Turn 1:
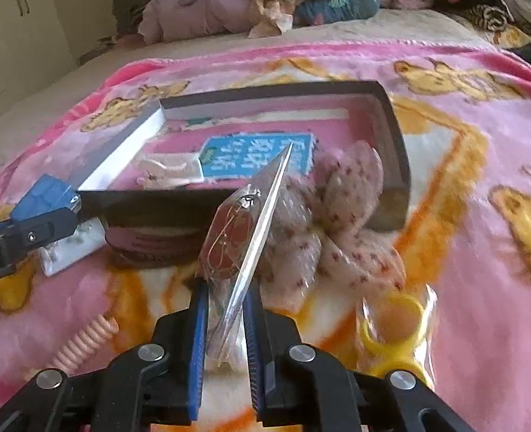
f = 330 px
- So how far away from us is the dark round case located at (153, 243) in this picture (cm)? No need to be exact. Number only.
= 24
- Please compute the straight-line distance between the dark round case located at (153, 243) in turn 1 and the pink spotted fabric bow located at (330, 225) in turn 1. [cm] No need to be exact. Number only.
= 13
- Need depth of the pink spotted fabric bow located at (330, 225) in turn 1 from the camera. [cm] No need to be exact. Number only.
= 20
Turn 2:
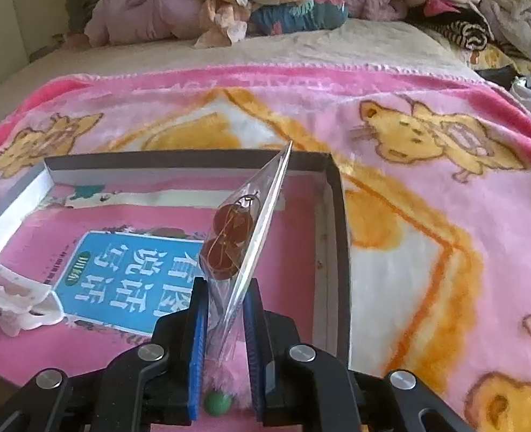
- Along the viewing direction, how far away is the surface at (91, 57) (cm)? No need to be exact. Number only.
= 104
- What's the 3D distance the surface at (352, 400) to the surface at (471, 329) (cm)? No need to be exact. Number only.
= 16
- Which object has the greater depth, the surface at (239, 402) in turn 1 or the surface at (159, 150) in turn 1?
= surface at (159, 150) in turn 1
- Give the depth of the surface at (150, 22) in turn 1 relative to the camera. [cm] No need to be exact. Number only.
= 142
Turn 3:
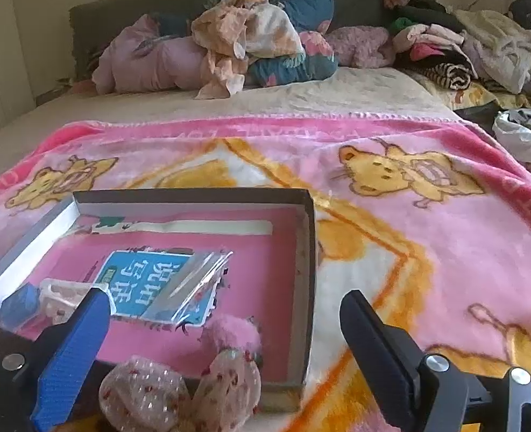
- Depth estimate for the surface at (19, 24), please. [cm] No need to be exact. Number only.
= 188
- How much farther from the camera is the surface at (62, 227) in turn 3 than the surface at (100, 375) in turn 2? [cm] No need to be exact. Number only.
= 29
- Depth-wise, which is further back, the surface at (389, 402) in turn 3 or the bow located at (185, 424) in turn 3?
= bow located at (185, 424) in turn 3
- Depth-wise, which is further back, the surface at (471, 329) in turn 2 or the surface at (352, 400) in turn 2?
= surface at (471, 329) in turn 2
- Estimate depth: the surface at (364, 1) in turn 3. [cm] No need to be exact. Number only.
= 154
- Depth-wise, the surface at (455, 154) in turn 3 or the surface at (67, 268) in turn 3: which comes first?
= surface at (67, 268) in turn 3
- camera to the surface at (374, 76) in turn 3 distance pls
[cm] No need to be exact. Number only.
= 119
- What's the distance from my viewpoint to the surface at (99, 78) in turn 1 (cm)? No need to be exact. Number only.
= 102
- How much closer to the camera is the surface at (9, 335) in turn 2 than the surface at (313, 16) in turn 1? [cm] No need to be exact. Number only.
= 86
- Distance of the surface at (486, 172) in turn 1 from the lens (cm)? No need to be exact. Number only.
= 25
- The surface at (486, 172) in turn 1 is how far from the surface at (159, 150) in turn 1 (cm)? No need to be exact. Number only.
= 36
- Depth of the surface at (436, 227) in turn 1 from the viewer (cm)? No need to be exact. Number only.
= 22
